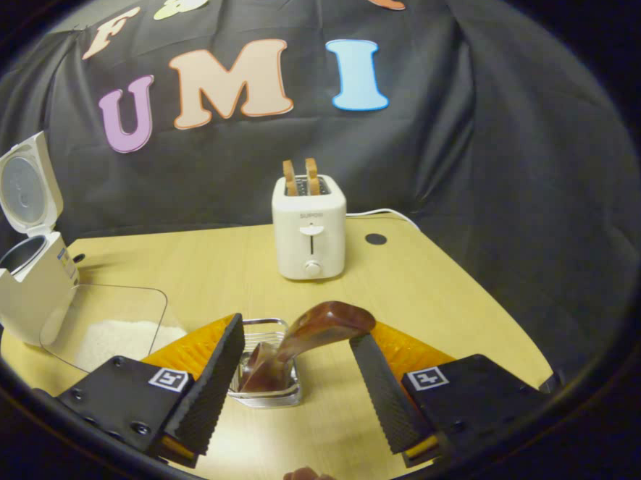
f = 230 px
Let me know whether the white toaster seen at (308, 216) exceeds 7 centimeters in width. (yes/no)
Yes.
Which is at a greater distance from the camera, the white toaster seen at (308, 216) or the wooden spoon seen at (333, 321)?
The white toaster.
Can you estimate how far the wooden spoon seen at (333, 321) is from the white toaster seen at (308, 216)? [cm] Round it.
26 centimeters.
